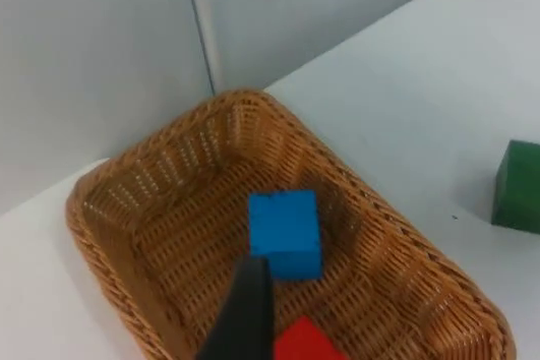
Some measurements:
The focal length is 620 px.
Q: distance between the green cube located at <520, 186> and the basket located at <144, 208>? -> About 292 mm.
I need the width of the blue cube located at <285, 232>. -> I'd say 51 mm.
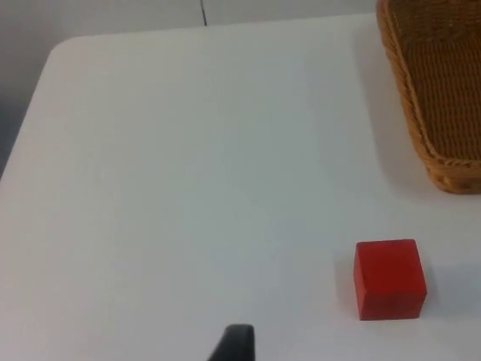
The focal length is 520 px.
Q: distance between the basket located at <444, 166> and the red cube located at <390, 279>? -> About 120 mm.
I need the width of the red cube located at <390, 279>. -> I'd say 57 mm.
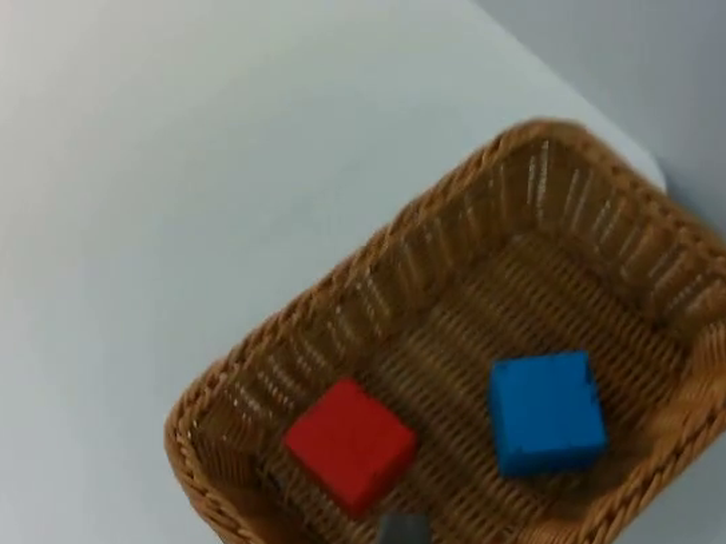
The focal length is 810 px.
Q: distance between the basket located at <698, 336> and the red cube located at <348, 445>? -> About 211 mm.
